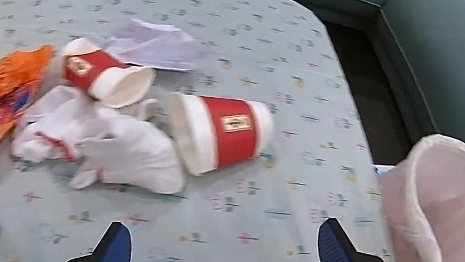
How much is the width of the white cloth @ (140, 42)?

Side to side, the width of the white cloth @ (140, 42) is about 0.048 metres.

